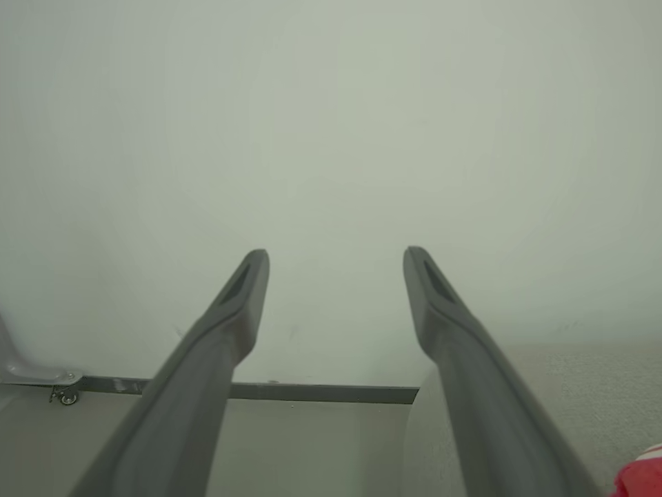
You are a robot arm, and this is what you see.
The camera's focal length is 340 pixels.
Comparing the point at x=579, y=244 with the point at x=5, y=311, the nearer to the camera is the point at x=579, y=244.
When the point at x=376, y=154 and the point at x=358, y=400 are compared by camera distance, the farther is the point at x=358, y=400.
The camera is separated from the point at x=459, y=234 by 676 millimetres.
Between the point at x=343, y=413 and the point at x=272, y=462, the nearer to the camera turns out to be the point at x=272, y=462.
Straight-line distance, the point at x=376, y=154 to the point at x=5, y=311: 1015 millimetres.
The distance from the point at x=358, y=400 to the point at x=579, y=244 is 596 millimetres.
